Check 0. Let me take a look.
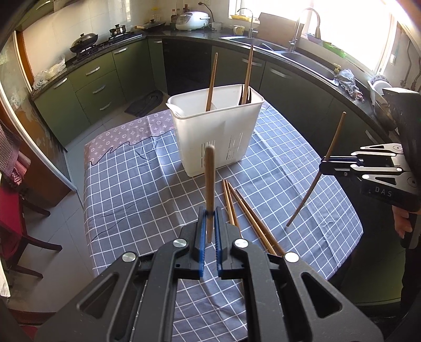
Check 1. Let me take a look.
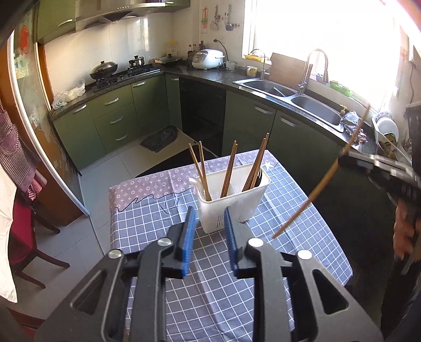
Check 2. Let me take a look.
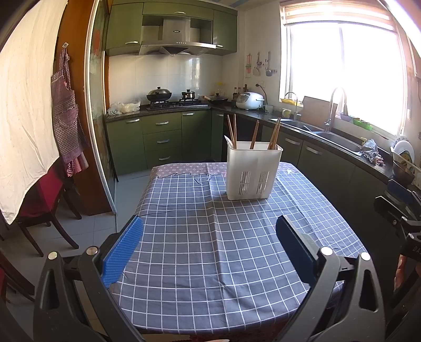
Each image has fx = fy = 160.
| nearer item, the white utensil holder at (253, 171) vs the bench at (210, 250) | the bench |
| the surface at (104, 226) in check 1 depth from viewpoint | 109 centimeters |
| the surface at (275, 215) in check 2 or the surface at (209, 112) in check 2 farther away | the surface at (209, 112) in check 2 |
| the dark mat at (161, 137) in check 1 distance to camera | 189 centimeters |
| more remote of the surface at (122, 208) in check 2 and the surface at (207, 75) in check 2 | the surface at (207, 75) in check 2 |
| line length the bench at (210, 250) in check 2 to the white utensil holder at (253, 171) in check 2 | 23 centimeters |
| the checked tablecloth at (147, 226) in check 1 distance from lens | 40 centimeters |
